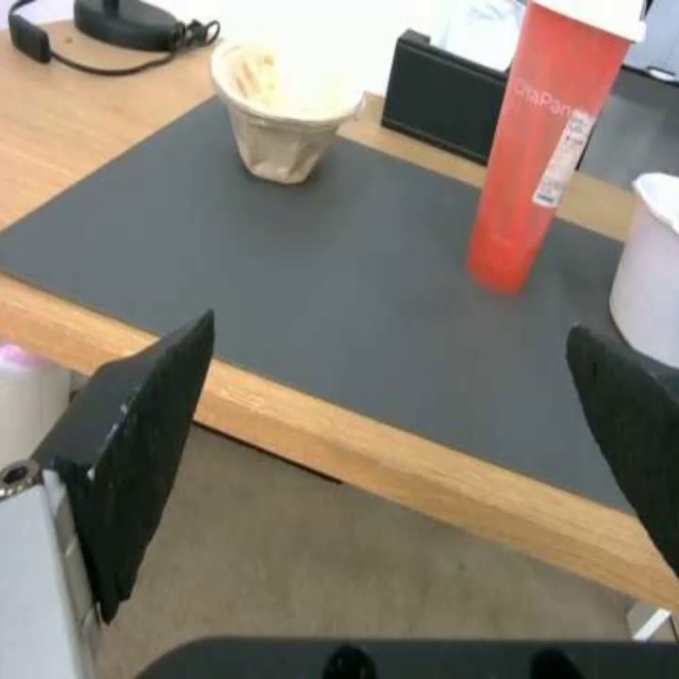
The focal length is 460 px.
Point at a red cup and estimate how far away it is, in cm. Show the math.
Location: (567, 64)
Edges: (494, 137), (575, 168)
Size in the image = sqrt((575 - 494)^2 + (168 - 137)^2) = 87 px
Real size: about 6.5 cm
Depth = focal length * real size / size in the image = 460 * 6.5 / 87 = 34.4 cm
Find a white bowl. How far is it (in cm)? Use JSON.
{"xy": [287, 124], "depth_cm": 38.1}
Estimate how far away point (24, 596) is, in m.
0.061
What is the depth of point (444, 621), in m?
1.091
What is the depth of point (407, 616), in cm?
108.0
